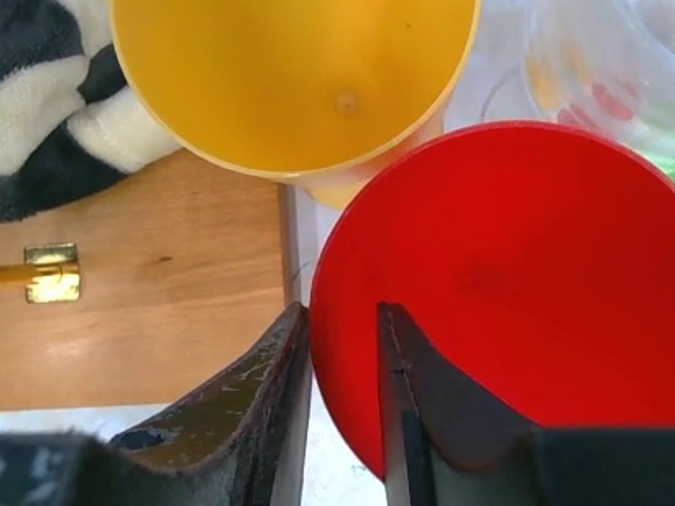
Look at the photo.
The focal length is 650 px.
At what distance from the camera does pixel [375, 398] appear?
15.3 cm
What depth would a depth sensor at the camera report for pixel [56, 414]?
31.2 cm
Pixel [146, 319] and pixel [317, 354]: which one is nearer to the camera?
pixel [317, 354]
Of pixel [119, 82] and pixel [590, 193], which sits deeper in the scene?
pixel [119, 82]
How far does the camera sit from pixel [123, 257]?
28.8 cm
